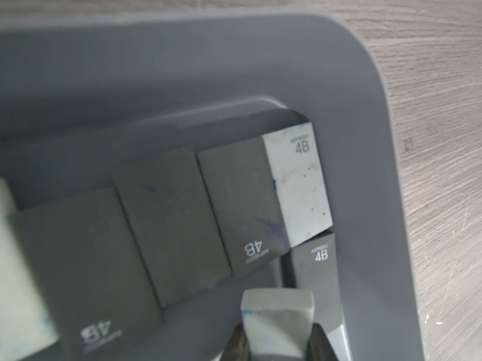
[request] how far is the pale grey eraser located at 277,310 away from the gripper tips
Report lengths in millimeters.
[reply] 28 millimeters
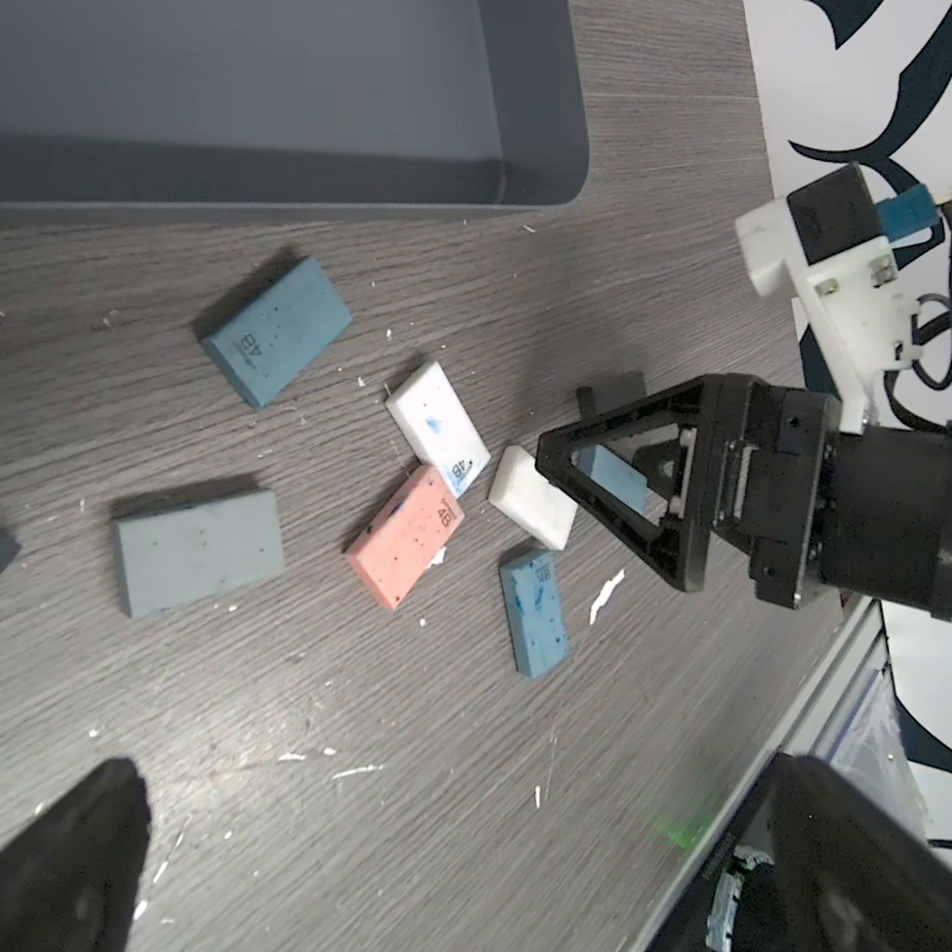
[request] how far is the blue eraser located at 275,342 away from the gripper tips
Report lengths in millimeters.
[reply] 144 millimeters
